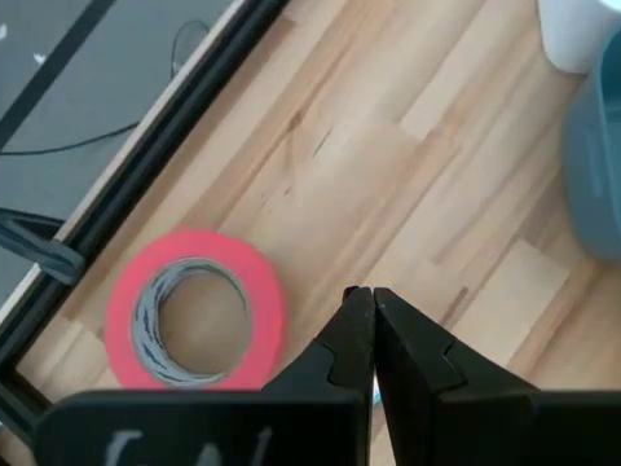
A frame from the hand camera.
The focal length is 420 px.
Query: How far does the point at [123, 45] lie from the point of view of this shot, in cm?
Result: ~133.7 cm
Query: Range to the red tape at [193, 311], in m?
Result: ~0.325 m
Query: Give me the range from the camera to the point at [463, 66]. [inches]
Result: ~12.3 in
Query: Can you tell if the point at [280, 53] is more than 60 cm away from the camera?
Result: no
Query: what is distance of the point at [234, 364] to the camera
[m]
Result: ~0.313 m
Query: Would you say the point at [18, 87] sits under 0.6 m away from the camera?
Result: no
